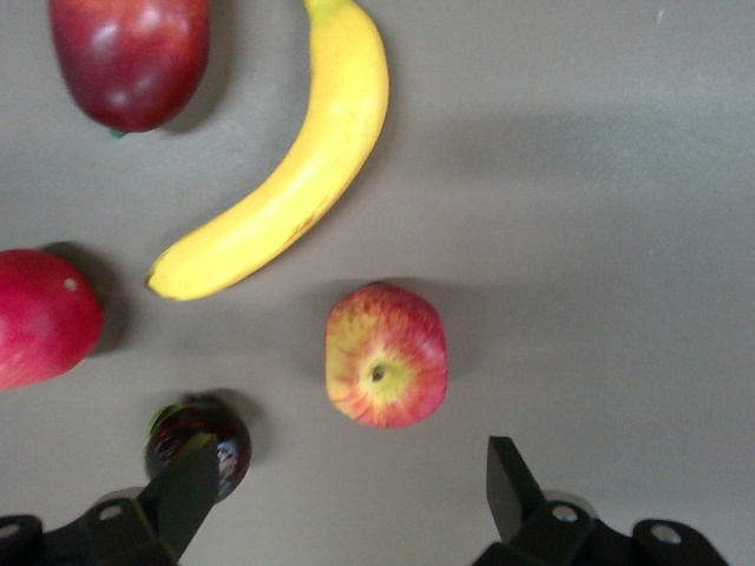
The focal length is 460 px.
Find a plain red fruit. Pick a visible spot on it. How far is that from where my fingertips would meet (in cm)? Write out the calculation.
Where the fingertips would meet: at (352, 460), depth ≈ 16.4 cm
Plain red fruit: at (41, 318), depth ≈ 22.9 cm
Ahead = object depth − fingertip depth = 22.9 − 16.4 = 6.5 cm
Right of the fingertips ≈ -16.1 cm
Down from the fingertips ≈ -4.7 cm
Total distance = √(ahead² + right² + down²) = √(6.5² + (-16.1)² + (-4.7)²) = 18.0 cm
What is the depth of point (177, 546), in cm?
12.6
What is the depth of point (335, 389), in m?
0.226
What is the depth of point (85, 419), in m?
0.308
